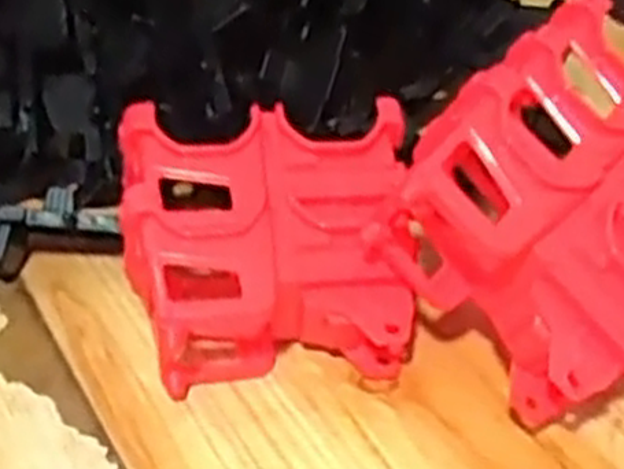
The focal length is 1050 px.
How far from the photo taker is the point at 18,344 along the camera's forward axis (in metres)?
0.57

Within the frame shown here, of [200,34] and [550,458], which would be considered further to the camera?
[200,34]

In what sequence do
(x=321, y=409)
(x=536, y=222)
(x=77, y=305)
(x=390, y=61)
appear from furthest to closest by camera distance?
1. (x=390, y=61)
2. (x=77, y=305)
3. (x=321, y=409)
4. (x=536, y=222)

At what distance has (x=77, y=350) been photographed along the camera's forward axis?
1.870 feet

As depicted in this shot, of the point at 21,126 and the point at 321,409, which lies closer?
the point at 321,409

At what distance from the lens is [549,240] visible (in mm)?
469

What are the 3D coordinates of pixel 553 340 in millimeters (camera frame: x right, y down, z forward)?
(106, 47, 466)

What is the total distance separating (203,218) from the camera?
0.52 metres

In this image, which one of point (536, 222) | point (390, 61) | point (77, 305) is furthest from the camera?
point (390, 61)

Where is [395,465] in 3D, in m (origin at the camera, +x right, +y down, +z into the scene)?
(0.039, 0.108, 0.494)

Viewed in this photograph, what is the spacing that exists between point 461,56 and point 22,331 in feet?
1.06

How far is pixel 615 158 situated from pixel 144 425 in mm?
264

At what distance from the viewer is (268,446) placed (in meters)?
0.51

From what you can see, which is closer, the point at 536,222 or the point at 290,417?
the point at 536,222

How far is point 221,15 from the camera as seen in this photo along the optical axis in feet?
2.08

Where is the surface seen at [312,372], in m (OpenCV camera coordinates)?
(0.000, 0.071, 0.544)

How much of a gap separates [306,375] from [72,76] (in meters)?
0.24

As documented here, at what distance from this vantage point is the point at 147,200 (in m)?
0.53

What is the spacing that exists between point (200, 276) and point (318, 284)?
58 millimetres

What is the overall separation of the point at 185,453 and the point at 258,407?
0.05 m

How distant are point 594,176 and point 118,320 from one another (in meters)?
0.27

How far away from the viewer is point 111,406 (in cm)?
53.1

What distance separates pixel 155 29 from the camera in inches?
24.87
